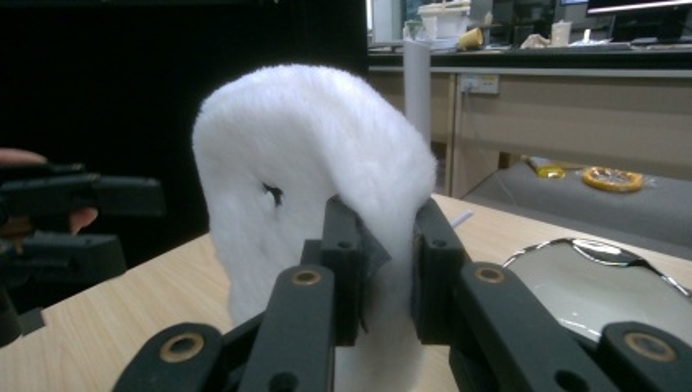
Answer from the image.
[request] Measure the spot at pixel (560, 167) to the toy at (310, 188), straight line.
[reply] Roughly 222.7 centimetres.
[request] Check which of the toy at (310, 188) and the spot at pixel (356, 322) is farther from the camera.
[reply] The toy at (310, 188), I'd say.
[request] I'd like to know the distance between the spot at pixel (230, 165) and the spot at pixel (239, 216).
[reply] Around 2.4 centimetres.
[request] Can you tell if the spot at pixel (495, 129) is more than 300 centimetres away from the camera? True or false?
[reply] False.
